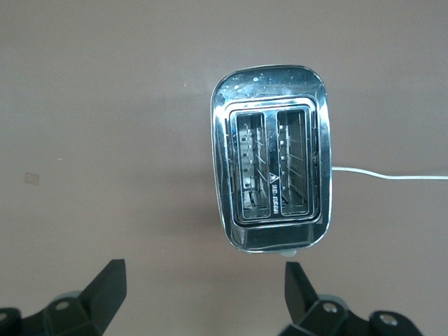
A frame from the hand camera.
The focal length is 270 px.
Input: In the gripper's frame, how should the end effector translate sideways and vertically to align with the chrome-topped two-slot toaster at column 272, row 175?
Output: 2.9 inches to the right, 1.1 inches up
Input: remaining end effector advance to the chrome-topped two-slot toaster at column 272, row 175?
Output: 7.9 inches
